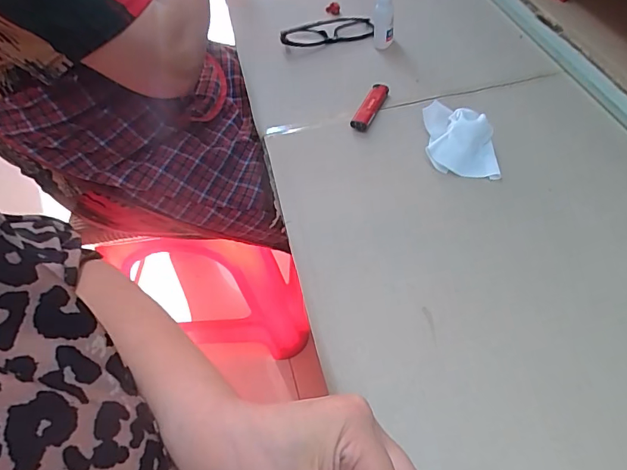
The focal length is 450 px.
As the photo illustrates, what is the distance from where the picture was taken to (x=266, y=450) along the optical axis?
0.624 ft

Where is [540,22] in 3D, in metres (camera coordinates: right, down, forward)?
(0.283, -0.265, 0.543)

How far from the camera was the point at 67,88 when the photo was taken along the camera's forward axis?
1.903 feet

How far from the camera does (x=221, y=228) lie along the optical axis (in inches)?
27.25

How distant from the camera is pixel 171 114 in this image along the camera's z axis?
65.5 centimetres

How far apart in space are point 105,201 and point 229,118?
222 millimetres

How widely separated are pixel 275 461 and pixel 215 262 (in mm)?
733

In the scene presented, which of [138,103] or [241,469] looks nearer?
[241,469]

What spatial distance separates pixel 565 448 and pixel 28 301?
31.3 cm

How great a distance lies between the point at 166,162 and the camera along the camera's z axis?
2.101ft

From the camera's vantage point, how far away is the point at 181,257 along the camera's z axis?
2.879 ft

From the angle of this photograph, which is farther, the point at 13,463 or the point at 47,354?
the point at 47,354

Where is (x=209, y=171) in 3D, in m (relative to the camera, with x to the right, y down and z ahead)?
(-0.147, -0.091, 0.657)

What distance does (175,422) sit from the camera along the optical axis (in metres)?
0.220

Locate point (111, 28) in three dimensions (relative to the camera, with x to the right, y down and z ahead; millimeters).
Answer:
(-201, -207, 468)

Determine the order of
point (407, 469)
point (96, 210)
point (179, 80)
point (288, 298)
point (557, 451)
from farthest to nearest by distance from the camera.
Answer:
point (288, 298) > point (96, 210) > point (179, 80) > point (557, 451) > point (407, 469)

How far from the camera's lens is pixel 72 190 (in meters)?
0.653

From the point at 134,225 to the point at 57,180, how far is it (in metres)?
0.114

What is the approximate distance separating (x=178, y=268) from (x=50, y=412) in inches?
28.27

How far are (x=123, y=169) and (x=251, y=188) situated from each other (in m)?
0.174

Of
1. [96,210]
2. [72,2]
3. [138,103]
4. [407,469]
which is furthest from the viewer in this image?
[96,210]

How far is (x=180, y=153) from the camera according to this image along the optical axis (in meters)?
0.647

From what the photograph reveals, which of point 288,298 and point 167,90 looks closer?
point 167,90
